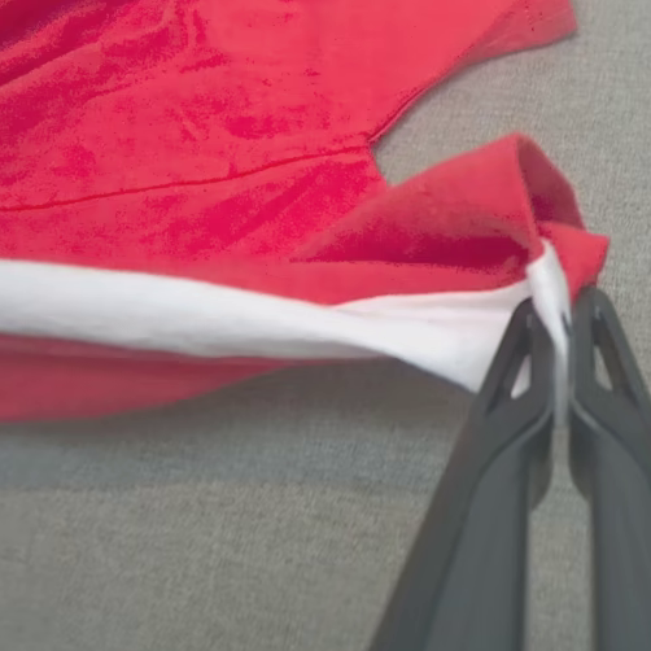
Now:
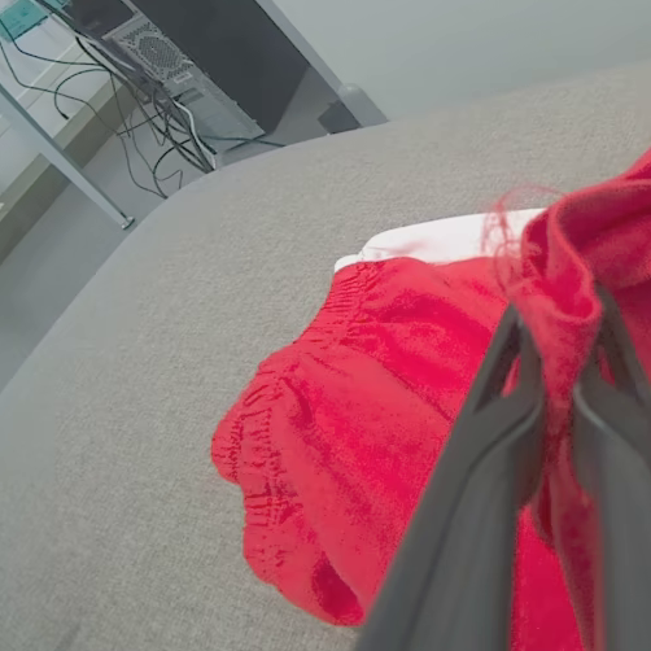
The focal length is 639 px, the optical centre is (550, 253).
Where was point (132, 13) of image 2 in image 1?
out of view
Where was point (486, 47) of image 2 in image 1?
out of view
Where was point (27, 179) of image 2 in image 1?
out of view
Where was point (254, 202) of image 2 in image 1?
out of view
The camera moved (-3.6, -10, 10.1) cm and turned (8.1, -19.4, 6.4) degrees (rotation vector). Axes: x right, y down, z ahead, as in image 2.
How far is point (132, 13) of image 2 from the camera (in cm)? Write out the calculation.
Match in image 1: out of view, so can't triangulate
Depth by eye ≈ 115.3 cm
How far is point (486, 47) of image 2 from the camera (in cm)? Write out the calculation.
Match in image 1: out of view, so can't triangulate
Depth by eye ≈ 73.8 cm
